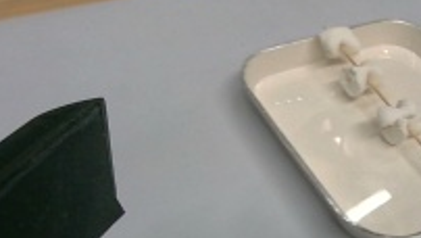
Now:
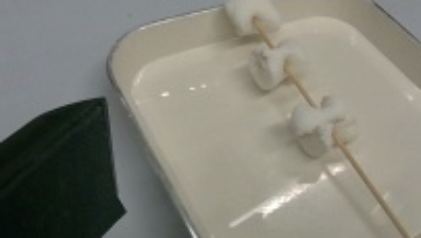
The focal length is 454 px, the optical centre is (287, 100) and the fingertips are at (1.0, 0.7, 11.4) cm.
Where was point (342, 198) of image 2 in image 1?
[416, 173]
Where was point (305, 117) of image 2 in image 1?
[387, 114]
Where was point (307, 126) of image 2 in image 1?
[389, 119]
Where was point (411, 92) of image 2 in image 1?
out of view
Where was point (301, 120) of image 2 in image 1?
[384, 115]
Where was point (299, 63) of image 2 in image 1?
[377, 77]
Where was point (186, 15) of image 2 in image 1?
[291, 43]
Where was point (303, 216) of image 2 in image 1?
[388, 184]
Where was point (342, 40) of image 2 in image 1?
[405, 62]
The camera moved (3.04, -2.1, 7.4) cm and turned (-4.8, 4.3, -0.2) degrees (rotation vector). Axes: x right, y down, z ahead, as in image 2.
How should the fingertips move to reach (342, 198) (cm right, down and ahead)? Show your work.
Match in image 1: (416, 173)
Lens distortion: small
With the camera's turn undone = (416, 173) rotated by (4.8, -4.3, 0.2) degrees = (379, 134)
Shift in y = 134 - 198 = -64 px
Pixels from centre = 134 - 100 = 34 px
Depth = (focal length × move down - pixels from centre × move ahead) / shift = (454 × (-2.1) - 34 × 7.4) / (-64) = (-953.4 - 251.6) / (-64) = -1205 / (-64) = 18.8 cm
Right of the camera = (x - centre x) × depth / focal length = (342 - 287) × 18.8 / 454 = 2.3 cm
Down from the camera = (y - centre y) × depth / focal length = (198 - 100) × 18.8 / 454 = 4.1 cm
From the fingertips = (right, down, depth) - fingertips = (2.3, 4.1, 18.8) - (1.0, 0.7, 11.4) = (1.3, 3.4, 7.4) cm
Would closing now pinch that exact spot? no
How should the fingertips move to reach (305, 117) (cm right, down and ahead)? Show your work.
Match in image 1: (387, 114)
Lens distortion: small
With the camera's turn undone = (387, 114) rotated by (4.8, -4.3, 0.2) degrees = (352, 76)
Shift in x = 352 - 305 = 47 px
Pixels from centre = 352 - 287 = 65 px
Depth = (focal length × move right - pixels from centre × move ahead) / shift = (454 × 3.04 - 65 × 7.4) / 47 = (1380.16 - 481) / 47 = 899.16 / 47 = 19.1 cm
Right of the camera = (x - centre x) × depth / focal length = (305 - 287) × 19.1 / 454 = 0.8 cm
Down from the camera = (y - centre y) × depth / focal length = (117 - 100) × 19.1 / 454 = 0.7 cm
From the fingertips = (right, down, depth) - fingertips = (0.8, 0.7, 19.1) - (1.0, 0.7, 11.4) = (-0.2, 0.0, 7.7) cm
Would closing now pinch that exact spot? no
